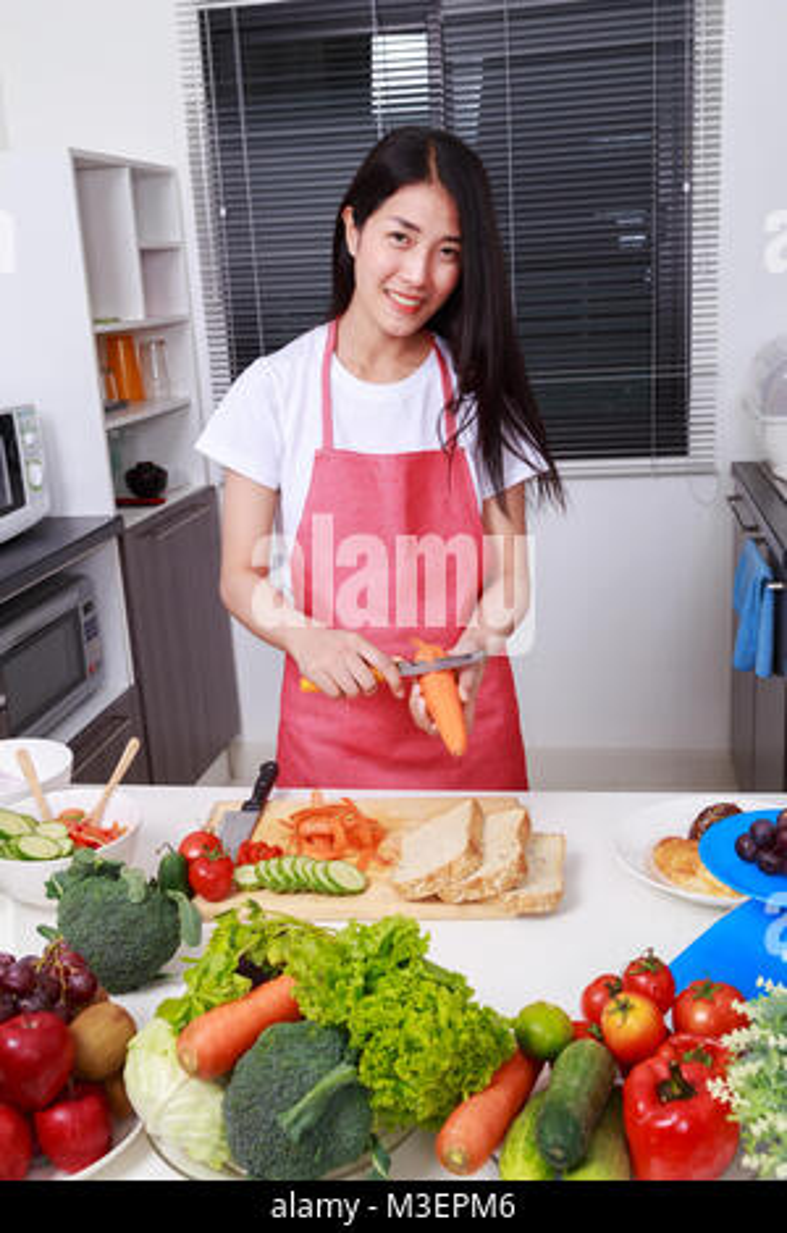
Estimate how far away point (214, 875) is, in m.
1.26
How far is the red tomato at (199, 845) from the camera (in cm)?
129.5
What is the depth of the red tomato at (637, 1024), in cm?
88.2
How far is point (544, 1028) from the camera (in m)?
0.89
